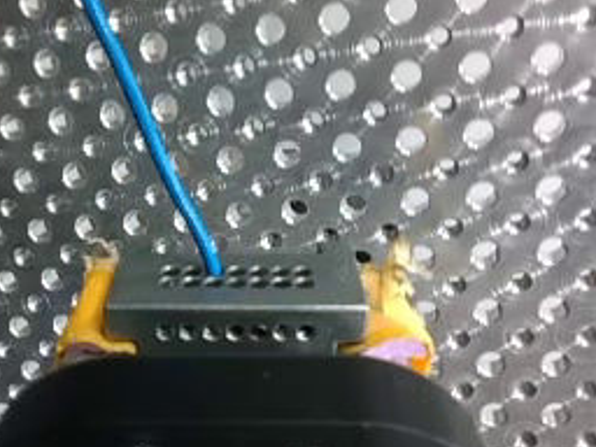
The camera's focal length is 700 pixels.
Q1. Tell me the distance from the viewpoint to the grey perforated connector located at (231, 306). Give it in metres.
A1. Around 0.112 m

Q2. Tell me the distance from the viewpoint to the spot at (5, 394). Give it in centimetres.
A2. Around 28.5 cm

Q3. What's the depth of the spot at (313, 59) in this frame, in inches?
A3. Around 8.7 in

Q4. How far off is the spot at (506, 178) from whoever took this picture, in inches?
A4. Around 8.8 in

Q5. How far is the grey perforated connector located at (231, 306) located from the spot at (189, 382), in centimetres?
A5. Around 3.1 cm

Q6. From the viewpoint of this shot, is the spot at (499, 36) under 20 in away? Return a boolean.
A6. True

